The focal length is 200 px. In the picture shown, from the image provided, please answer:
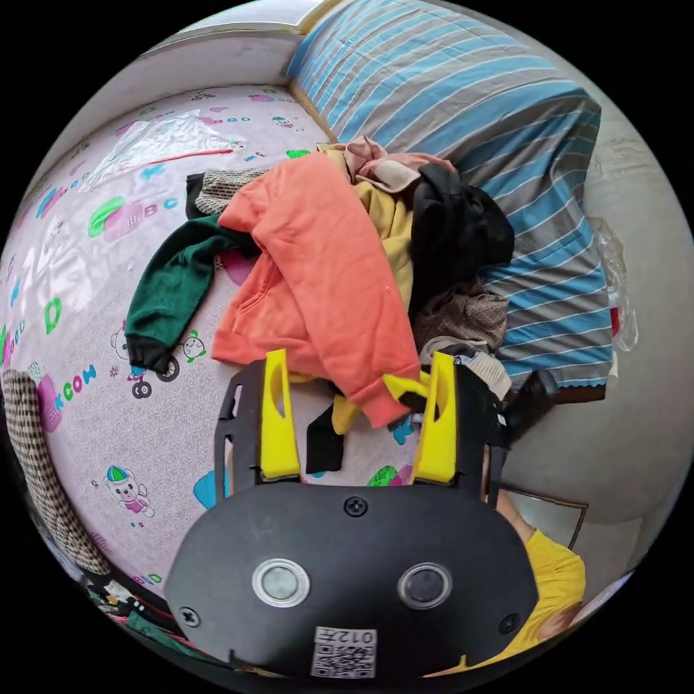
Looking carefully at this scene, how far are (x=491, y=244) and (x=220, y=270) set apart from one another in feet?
3.614

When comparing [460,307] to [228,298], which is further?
[460,307]

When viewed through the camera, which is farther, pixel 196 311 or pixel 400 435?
pixel 400 435

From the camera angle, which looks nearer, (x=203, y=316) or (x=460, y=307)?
(x=203, y=316)

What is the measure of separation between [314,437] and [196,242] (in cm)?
72.4

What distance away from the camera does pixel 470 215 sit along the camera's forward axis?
1.958 feet

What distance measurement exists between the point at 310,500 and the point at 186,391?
0.632m

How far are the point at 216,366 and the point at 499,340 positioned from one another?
4.261 ft

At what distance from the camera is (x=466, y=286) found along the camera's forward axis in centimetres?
85.9

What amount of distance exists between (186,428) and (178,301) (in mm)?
374

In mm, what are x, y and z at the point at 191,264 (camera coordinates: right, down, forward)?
(-467, -264, 458)

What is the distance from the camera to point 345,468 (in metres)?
0.663

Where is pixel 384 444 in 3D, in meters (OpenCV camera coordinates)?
(0.139, 0.354, 0.737)

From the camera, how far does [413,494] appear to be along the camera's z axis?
5.0 cm

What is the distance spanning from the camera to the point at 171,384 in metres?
0.451

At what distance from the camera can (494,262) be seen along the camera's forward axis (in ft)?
2.711

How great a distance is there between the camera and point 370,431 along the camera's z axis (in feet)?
2.342

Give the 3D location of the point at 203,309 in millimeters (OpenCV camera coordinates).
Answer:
(-441, -134, 514)

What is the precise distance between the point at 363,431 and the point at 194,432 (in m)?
0.565

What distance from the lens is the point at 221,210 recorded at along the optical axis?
477mm

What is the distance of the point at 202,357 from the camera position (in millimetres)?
508
